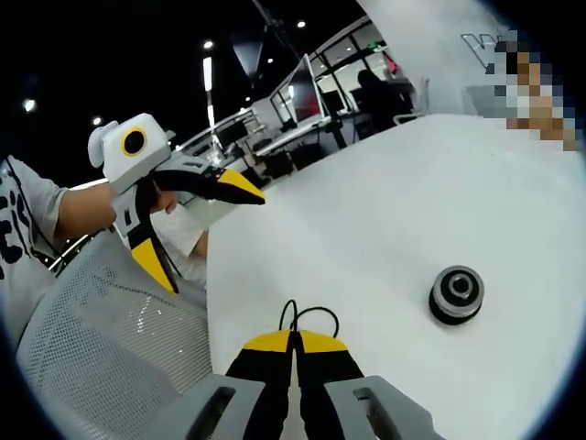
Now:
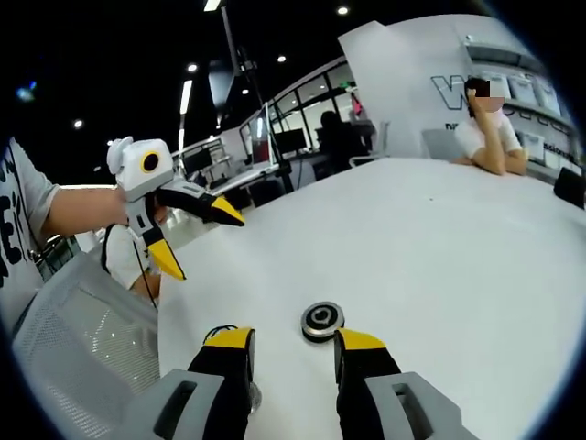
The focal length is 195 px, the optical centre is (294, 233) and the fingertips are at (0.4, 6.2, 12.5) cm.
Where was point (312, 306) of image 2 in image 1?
[445, 272]
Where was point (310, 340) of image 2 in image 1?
[442, 322]
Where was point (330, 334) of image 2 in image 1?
[473, 311]
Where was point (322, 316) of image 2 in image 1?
[462, 287]
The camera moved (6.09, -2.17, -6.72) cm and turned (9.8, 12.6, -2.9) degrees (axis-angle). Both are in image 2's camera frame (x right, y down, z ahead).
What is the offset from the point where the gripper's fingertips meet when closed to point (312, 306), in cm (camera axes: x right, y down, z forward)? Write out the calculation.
Same point in image 1: (445, 272)
Lens distortion: too large to triangulate
Depth by eye ≈ 18.8 cm
Right of the camera ≈ 1.8 cm
Down from the camera ≈ 7.4 cm
From the fingertips = (right, down, depth) − fingertips = (1.8, 7.4, 18.8) − (0.4, 6.2, 12.5) = (1.4, 1.2, 6.3) cm
Between the fingers? no
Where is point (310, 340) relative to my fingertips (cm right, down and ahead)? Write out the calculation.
Same point in image 1: (442, 322)
Lens distortion: too large to triangulate
Depth by eye ≈ 16.7 cm
Right of the camera ≈ 1.5 cm
Down from the camera ≈ 10.3 cm
From the fingertips = (right, down, depth) − fingertips = (1.5, 10.3, 16.7) − (0.4, 6.2, 12.5) = (1.1, 4.1, 4.2) cm
Between the fingers? no
